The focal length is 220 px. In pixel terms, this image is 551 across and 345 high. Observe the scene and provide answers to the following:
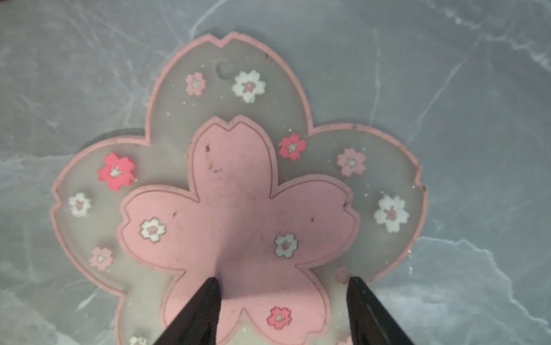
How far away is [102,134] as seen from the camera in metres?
0.096

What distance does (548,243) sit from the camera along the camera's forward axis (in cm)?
9.5

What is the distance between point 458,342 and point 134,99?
177 millimetres

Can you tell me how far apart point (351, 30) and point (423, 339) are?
5.23 inches

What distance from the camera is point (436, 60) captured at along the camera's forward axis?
84mm

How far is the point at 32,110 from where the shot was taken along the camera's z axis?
0.314 feet

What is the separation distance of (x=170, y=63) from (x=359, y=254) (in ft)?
0.358

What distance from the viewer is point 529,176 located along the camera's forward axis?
3.55 inches

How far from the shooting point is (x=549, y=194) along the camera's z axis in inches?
3.58

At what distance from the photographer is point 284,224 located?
0.099 m

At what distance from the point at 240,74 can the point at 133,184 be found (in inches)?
2.49

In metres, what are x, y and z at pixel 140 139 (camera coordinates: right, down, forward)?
(-0.056, -0.013, 0.096)

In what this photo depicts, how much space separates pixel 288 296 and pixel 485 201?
94 millimetres

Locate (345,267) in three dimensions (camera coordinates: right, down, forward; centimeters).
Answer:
(3.2, 3.9, 10.1)

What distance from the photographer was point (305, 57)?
8.6 cm

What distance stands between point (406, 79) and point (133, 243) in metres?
0.133

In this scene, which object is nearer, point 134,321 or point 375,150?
point 375,150

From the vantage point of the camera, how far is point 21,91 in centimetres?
9.5

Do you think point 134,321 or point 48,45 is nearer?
point 48,45

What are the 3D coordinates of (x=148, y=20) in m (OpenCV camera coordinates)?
(-0.050, -0.056, 0.087)

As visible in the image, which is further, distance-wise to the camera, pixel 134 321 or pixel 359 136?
pixel 134 321
